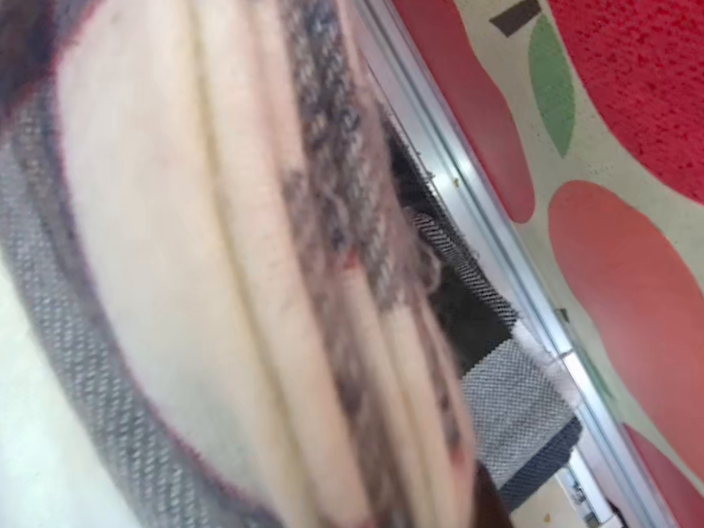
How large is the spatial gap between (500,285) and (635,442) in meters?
0.136

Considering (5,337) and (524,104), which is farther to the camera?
(524,104)

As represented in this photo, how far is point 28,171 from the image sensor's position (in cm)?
9.9

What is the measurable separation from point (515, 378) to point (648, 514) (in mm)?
182

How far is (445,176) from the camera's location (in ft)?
1.201

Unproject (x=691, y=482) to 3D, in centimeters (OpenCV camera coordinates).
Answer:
(19.9, 11.7, 31.2)

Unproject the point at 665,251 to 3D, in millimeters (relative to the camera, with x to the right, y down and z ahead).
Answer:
(128, -5, 209)

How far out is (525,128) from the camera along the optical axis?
0.267 metres

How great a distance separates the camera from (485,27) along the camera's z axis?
0.814ft

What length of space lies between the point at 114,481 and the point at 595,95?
0.625 feet

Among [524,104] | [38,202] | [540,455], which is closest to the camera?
[38,202]

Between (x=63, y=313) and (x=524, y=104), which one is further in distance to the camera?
(x=524, y=104)

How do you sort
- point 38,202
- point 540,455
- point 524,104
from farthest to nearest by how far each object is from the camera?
point 540,455, point 524,104, point 38,202

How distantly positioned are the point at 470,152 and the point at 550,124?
124 mm

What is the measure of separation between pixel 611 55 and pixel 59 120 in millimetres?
168

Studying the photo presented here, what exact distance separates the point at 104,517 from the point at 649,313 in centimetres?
23.6

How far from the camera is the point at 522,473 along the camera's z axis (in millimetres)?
290

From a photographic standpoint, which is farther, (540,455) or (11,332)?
(540,455)

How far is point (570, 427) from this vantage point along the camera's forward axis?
29.5 cm

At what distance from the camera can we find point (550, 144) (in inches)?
9.89

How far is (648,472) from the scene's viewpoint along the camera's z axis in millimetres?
376

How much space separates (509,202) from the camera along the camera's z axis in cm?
35.0

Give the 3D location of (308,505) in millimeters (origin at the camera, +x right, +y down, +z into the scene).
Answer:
(-5, 30, 79)
